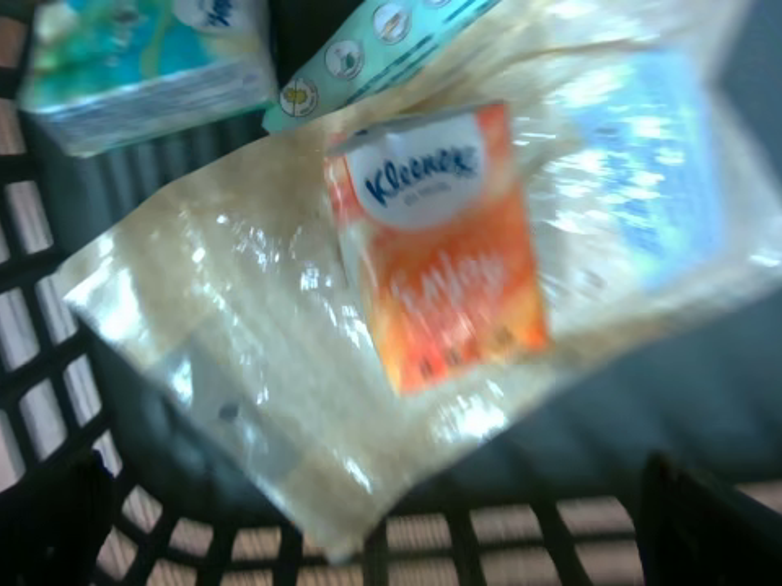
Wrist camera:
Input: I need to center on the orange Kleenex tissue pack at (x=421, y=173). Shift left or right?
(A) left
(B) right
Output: (B)
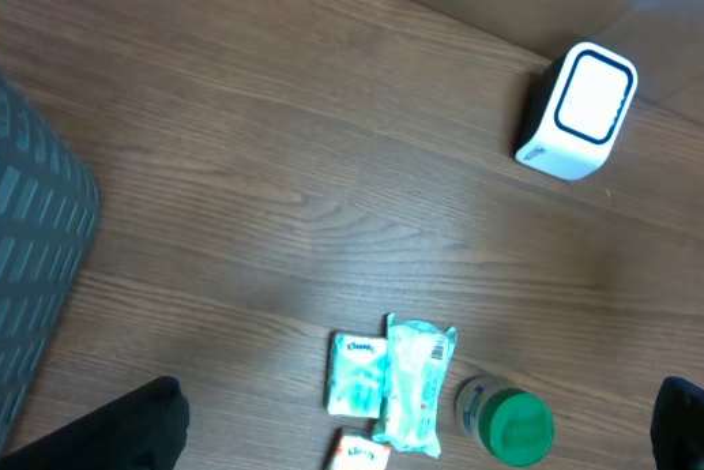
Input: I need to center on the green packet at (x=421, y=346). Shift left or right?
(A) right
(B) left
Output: (A)
